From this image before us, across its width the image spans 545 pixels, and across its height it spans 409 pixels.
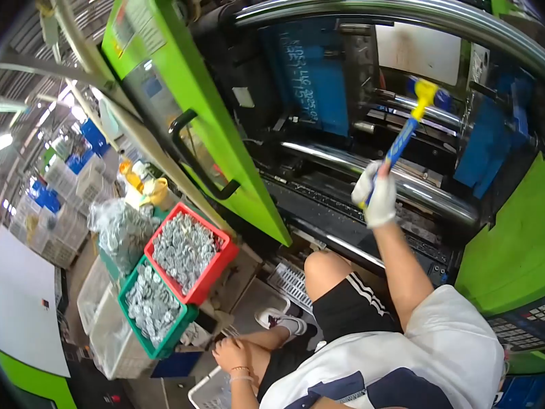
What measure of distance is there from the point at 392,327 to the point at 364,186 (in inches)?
15.24

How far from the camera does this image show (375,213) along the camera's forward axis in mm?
335

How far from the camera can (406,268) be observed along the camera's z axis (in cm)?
30.4

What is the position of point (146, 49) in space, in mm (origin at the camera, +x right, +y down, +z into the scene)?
(-191, -231, 206)

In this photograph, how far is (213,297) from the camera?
83.1 cm

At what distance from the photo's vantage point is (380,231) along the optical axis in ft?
1.097

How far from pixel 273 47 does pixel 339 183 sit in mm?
455

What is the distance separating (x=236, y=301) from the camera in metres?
0.847

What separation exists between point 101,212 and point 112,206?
71mm

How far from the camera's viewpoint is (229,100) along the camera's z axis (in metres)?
0.559

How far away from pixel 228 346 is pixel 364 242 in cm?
49.3

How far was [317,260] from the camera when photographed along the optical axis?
1.825 ft

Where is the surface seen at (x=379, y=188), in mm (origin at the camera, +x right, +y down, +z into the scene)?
(181, -27, 322)

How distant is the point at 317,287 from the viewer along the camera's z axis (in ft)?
1.733

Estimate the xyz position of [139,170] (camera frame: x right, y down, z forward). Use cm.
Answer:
(-65.1, -17.0, 87.1)

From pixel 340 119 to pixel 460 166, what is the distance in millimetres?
349

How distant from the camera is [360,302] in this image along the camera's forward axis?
0.456m

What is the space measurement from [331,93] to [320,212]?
14.05 inches
